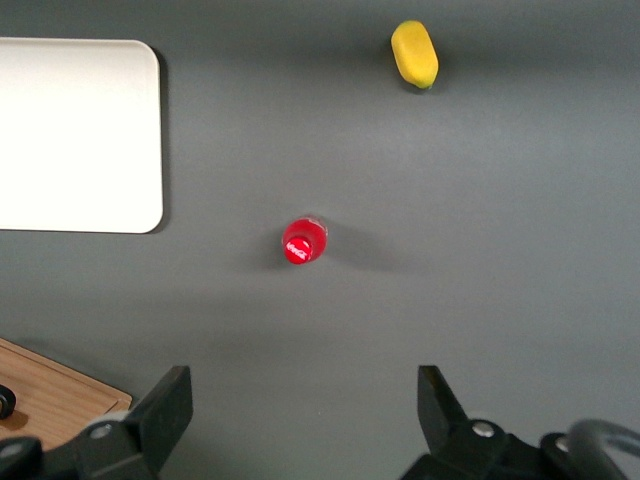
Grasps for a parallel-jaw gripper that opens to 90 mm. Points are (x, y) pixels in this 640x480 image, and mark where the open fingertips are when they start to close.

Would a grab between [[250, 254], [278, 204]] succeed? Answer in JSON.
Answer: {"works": false, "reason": "misses"}

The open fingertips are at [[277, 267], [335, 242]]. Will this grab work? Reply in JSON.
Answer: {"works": true}

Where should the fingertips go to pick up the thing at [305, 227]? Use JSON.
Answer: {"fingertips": [[274, 256], [327, 230]]}

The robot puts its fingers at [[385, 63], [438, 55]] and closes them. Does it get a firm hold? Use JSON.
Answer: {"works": true}

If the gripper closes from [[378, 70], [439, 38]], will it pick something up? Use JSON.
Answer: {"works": true}

